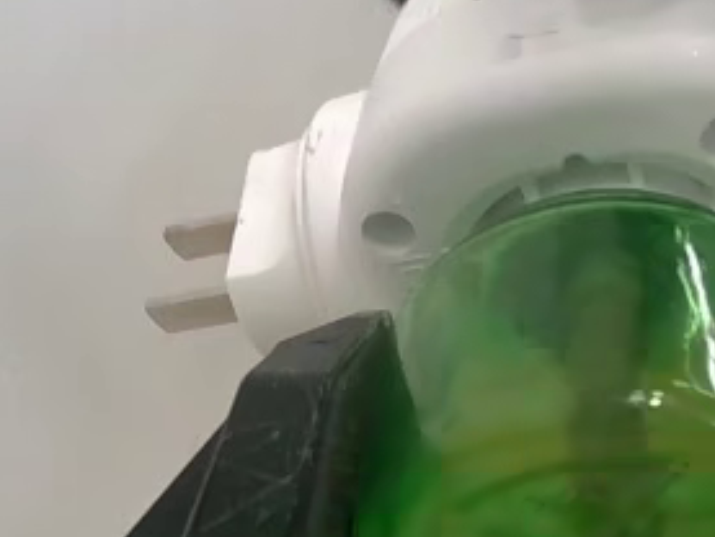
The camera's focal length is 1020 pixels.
[request] Check: point 638,339 nearer than 1.4 inches to camera? Reply YES or NO.
[reply] NO
[request] From where this photo was taken, how far away is point 620,256? [inches]
[reply] 3
[request] depth of point 703,101
[inches]
[reply] 3
